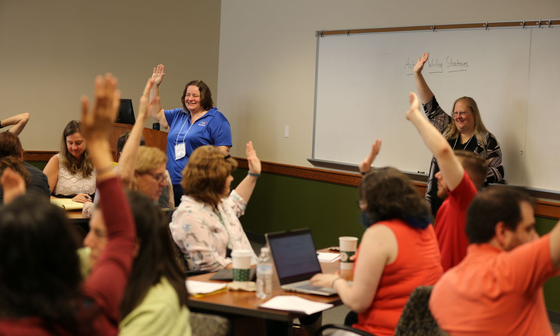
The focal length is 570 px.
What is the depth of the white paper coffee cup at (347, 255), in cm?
292.6
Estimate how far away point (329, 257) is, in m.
3.318
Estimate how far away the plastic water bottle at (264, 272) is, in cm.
255.1
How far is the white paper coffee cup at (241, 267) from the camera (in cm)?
260.9
